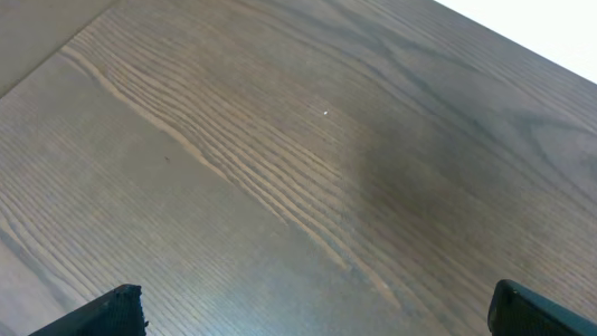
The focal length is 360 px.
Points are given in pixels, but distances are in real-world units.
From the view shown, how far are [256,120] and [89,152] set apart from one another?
194mm

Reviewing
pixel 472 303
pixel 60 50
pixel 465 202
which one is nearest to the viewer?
pixel 472 303

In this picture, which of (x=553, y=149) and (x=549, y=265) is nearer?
(x=549, y=265)

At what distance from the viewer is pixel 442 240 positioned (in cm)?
36.7

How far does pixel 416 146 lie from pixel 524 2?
8.10 inches

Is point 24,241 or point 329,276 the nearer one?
point 329,276

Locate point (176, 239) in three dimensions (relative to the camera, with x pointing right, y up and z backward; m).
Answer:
(-0.127, -0.074, -0.379)

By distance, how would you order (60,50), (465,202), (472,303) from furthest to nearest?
(60,50), (465,202), (472,303)

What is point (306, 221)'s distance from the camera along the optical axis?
38.0 cm

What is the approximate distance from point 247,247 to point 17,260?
9.42 inches

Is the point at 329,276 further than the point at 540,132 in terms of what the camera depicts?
No

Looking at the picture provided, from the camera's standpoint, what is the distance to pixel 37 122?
0.439 m

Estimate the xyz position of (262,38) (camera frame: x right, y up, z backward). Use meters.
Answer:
(-0.046, 0.167, -0.470)

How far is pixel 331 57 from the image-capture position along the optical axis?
0.456m

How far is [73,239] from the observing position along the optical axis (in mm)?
383

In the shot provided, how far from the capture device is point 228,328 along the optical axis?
13.57 inches

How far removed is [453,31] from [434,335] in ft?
1.197

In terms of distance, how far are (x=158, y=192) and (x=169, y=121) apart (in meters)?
0.088

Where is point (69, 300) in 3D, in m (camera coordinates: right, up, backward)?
(-0.226, -0.132, -0.361)

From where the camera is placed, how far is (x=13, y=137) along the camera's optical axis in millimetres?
432

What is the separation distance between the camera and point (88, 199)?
1.311 ft

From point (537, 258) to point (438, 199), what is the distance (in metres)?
0.112

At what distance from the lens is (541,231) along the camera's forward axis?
36.5 centimetres
